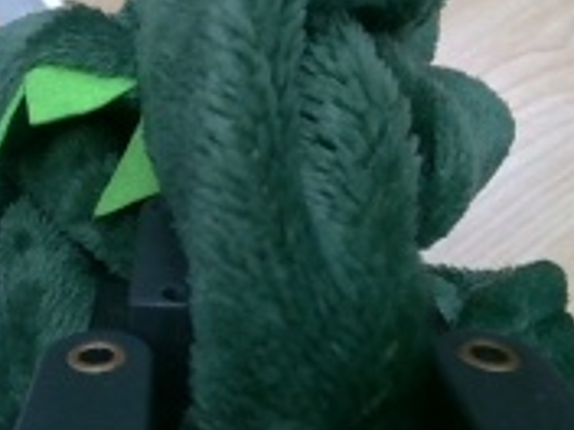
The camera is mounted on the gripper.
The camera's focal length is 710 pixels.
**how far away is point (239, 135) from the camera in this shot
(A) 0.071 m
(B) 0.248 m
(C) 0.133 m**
A

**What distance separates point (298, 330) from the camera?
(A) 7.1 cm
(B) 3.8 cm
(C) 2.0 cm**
A

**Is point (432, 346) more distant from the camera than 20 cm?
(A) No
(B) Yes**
A

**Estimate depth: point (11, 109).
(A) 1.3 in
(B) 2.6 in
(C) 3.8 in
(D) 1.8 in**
C

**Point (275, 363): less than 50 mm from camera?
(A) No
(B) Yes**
A

